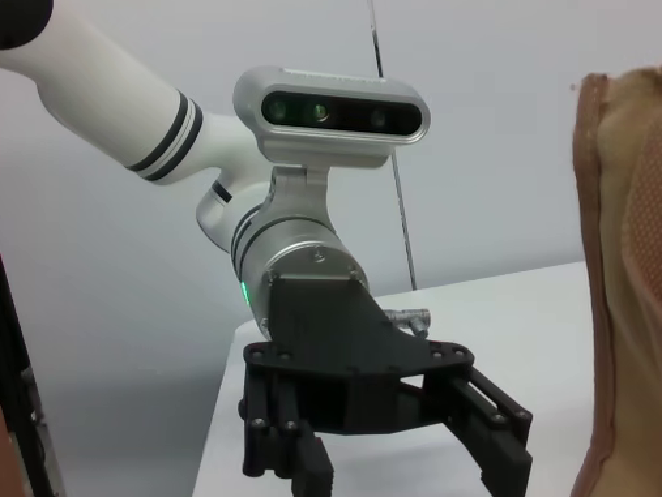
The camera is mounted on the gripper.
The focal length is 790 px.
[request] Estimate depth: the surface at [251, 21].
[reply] The surface at [251, 21] has a depth from the camera of 79.0 cm.
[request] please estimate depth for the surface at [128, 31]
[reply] The surface at [128, 31] sits 79.2 cm from the camera.
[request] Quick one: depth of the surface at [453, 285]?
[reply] In this image, the depth of the surface at [453, 285] is roughly 84.1 cm.
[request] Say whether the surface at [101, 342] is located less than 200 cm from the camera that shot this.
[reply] Yes.
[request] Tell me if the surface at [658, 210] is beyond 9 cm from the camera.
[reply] Yes.
